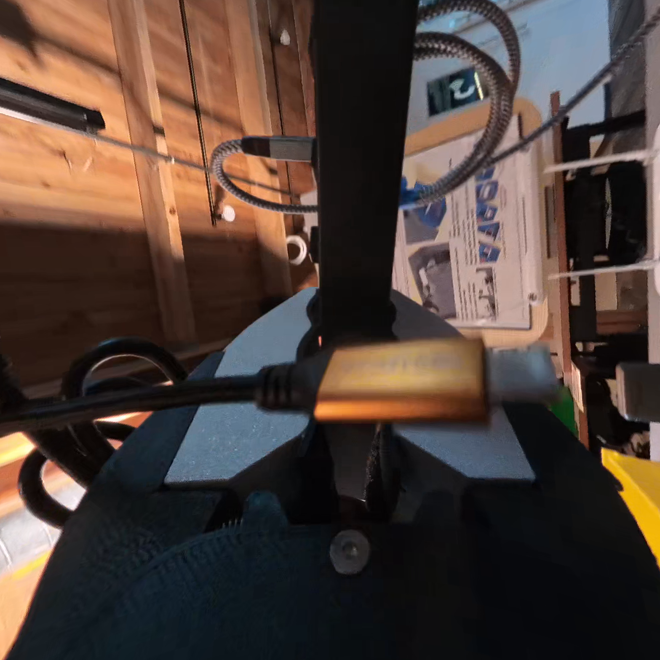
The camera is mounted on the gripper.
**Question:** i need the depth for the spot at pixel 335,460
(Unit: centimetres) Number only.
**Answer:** 11.8

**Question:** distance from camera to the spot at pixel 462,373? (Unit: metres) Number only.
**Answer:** 0.063

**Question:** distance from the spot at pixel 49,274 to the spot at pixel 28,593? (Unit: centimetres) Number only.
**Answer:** 164.2

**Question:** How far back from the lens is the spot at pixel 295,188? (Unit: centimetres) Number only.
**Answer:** 427.7

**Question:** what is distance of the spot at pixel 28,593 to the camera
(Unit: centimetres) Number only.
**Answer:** 166.9

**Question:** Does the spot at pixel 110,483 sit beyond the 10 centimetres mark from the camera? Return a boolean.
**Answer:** false

